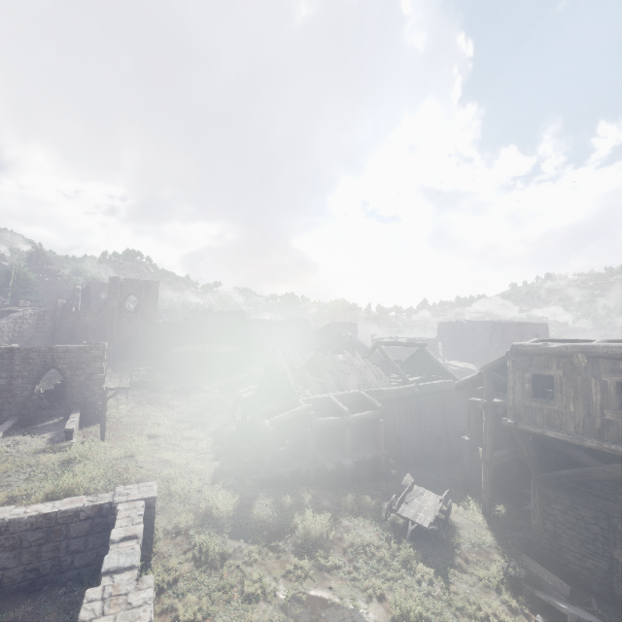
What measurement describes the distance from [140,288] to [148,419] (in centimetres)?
2406

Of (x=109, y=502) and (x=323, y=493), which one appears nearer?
(x=109, y=502)

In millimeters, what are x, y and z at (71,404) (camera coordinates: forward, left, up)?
(22094, 17019, -6663)

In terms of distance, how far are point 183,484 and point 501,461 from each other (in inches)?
609

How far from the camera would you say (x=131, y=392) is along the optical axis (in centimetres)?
3127

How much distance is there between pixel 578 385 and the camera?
10.5m

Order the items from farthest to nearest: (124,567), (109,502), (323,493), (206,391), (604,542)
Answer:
(206,391), (323,493), (604,542), (109,502), (124,567)

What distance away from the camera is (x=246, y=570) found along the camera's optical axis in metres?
10.6

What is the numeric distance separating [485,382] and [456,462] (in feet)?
34.8

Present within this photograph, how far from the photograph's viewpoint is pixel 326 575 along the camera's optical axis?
10.8 meters

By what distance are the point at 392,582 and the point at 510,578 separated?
4738mm

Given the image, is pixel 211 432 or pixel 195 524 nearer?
pixel 195 524

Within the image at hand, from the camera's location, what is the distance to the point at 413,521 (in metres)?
13.1

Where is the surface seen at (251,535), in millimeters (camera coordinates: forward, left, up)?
(12328, 2369, -8919)

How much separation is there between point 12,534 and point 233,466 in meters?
10.1

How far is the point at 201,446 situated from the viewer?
2062cm

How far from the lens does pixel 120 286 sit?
138ft

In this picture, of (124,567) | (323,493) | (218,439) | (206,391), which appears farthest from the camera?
(206,391)

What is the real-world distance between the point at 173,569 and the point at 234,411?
16.5m

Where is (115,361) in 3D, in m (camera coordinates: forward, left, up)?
(40.03, 25.21, -6.44)

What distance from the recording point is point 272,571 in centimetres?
1073

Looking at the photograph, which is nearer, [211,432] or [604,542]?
[604,542]

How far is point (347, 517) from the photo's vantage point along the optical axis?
542 inches
